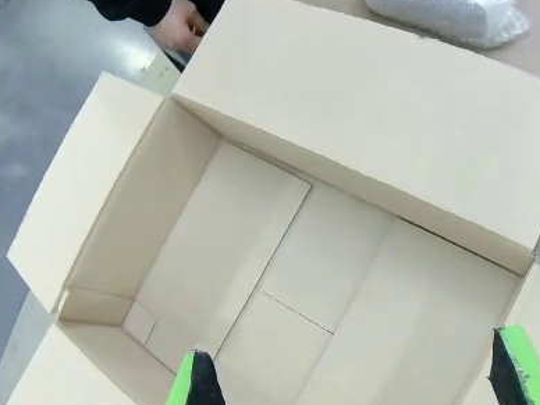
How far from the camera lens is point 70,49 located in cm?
221.1

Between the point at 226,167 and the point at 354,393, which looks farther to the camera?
the point at 226,167

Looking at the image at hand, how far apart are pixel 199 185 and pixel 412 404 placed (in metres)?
0.32

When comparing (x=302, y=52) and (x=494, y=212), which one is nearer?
(x=494, y=212)

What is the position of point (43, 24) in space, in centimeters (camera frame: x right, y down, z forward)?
(-121.7, -93.6, 238.5)

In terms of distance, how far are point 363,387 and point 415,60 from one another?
28.1 centimetres

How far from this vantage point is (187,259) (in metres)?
0.53

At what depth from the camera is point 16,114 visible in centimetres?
226.9

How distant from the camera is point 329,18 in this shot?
0.41 metres

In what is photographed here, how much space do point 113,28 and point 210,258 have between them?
1.93 metres

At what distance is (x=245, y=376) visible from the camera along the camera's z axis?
46.9 centimetres

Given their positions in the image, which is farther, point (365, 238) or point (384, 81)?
point (365, 238)

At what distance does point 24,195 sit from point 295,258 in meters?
1.96

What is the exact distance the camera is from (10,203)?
2109mm

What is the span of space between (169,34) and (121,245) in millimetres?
416

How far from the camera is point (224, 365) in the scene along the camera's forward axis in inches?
18.97

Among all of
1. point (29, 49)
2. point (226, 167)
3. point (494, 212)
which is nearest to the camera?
point (494, 212)

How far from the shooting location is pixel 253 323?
1.575 feet

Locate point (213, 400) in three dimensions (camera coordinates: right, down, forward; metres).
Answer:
(-0.016, 0.054, 0.131)

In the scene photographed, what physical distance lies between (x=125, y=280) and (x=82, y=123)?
0.18m

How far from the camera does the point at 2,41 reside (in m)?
2.54

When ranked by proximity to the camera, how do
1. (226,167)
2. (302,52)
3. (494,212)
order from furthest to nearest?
(226,167) → (302,52) → (494,212)

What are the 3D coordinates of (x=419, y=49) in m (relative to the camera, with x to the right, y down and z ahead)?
(0.114, -0.119, 0.366)
